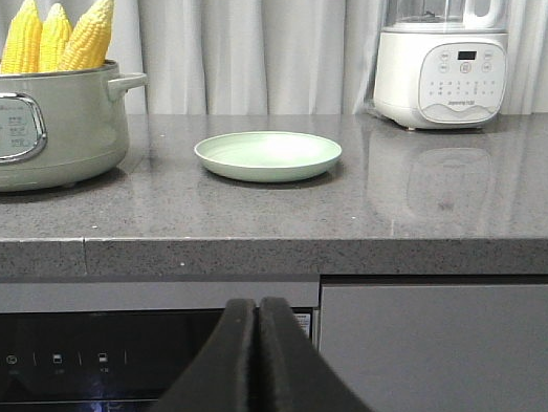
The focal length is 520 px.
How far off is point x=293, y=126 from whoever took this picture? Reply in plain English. Point x=293, y=126 has a depth from the camera of 98.8 cm.
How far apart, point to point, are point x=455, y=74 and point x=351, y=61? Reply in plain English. The segment joining point x=455, y=74 and point x=351, y=61 has a length of 26.1 cm.
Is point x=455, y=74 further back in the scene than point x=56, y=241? Yes
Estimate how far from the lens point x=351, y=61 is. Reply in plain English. Looking through the camera, point x=351, y=61 is about 107.9 cm away.
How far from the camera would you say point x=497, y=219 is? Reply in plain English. Looking through the camera, point x=497, y=219 is about 54.8 cm away.
